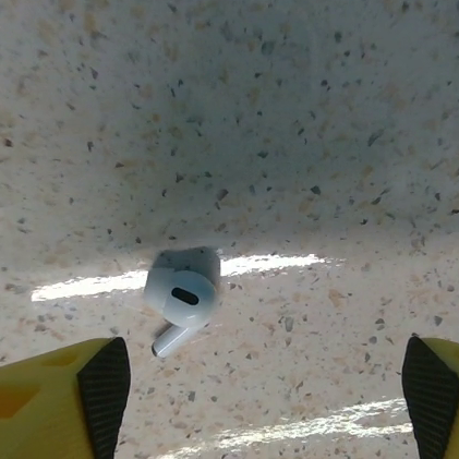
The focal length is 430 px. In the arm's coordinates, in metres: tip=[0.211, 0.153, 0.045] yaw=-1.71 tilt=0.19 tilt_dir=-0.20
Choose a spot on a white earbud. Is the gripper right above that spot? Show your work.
White earbud: at (182, 301)
Going straight down, the gripper lands at: (262, 286)
Error right in the image ≈ -0.022 m
Error up in the image ≈ 0.003 m
Image right, in the arm's axes = (cos(yaw), sin(yaw)) = (cos(-1.71), sin(-1.71)) = (-0.139, -0.990)
Image up, in the arm's axes = (-sin(yaw), cos(yaw)) = (0.990, -0.139)
Move = error right × image right + error up × image up = -0.022 × (-0.139, -0.990) + 0.003 × (0.990, -0.139) = (0.006, 0.021) m
New position = tip + move = (0.211, 0.153) + (0.006, 0.021) = (0.217, 0.174) m
Distance to move = √(0.006² + 0.021²) = 0.022 m
Lined up (within 0.02 m)? 0.022 ≥ 0.02, so no
